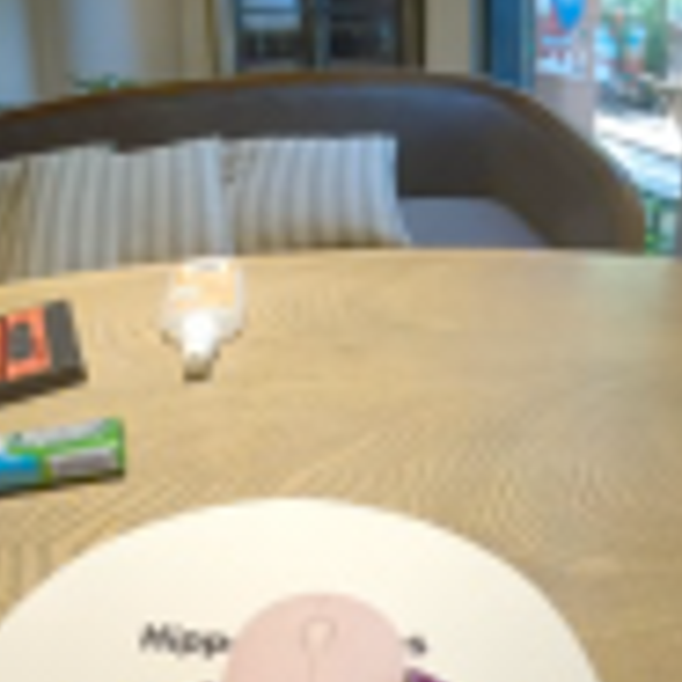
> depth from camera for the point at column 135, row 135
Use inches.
54.2 in.
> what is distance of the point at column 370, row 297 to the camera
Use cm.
48.2 cm.
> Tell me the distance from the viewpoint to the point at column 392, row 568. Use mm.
240 mm.
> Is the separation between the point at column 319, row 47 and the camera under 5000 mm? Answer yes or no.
Yes.
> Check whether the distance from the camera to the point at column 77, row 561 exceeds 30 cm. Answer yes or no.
No.
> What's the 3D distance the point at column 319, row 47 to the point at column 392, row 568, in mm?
2448 mm.
